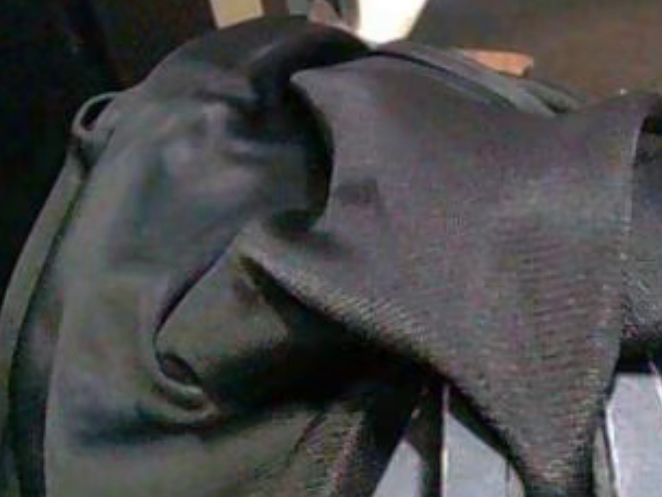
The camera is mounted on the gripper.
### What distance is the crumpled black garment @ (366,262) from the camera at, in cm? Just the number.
10.2

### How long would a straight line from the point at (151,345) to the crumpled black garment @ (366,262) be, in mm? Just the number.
80

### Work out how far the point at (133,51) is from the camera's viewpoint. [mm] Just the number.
417

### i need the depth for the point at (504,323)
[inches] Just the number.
3.4

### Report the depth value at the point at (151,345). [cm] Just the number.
17.1

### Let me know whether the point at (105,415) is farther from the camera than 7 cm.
yes

